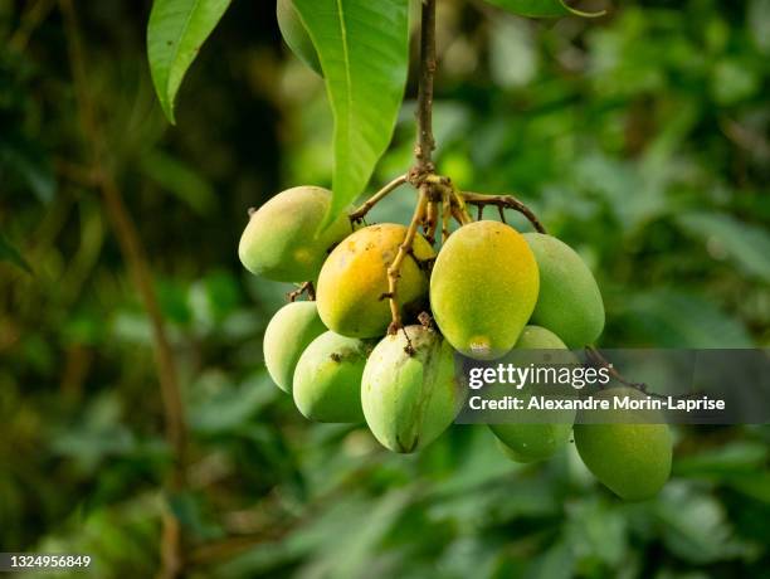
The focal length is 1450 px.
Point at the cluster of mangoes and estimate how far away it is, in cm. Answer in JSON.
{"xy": [420, 356], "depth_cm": 94.2}
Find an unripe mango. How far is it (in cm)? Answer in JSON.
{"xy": [483, 288], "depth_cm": 94.2}
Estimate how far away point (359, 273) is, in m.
0.956
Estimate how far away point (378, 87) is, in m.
0.958
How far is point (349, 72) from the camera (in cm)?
96.2
